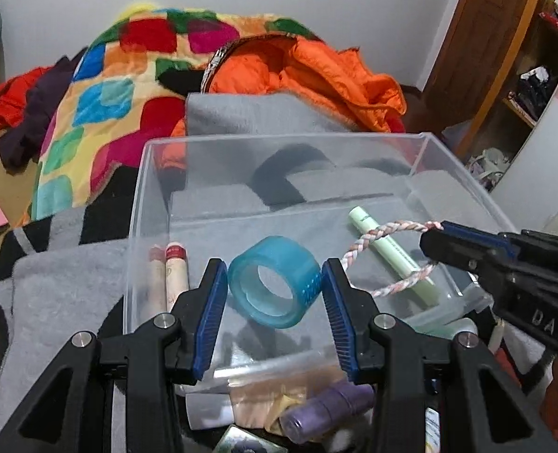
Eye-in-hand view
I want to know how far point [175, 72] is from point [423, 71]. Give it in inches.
90.3 in
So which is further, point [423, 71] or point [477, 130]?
point [423, 71]
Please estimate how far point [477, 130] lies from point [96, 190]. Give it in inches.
59.2 in
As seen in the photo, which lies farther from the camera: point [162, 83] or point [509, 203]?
point [509, 203]
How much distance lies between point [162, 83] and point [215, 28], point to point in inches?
10.4 in
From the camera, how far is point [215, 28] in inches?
24.1 in
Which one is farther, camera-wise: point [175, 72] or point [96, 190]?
point [175, 72]
